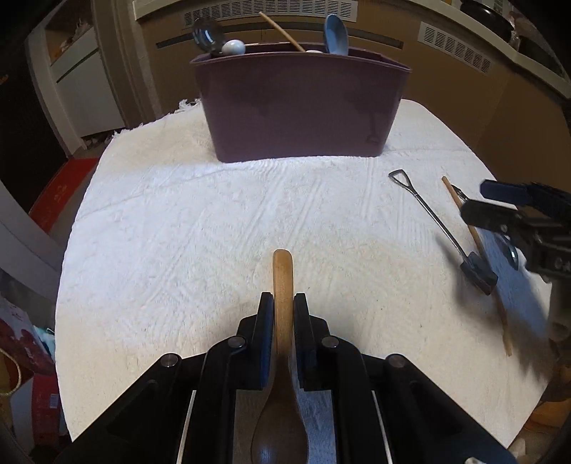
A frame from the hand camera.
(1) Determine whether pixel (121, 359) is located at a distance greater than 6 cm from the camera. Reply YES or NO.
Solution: YES.
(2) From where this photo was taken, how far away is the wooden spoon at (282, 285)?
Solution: 13.5 cm.
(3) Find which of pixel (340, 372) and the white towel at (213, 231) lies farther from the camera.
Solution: The white towel at (213, 231).
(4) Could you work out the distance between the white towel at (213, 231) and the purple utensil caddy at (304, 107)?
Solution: 12.6 cm.
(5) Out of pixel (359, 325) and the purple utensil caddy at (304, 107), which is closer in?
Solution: Pixel (359, 325).
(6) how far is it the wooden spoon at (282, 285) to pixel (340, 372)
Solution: 7.8 cm.
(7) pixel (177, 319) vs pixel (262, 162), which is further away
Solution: Pixel (262, 162).
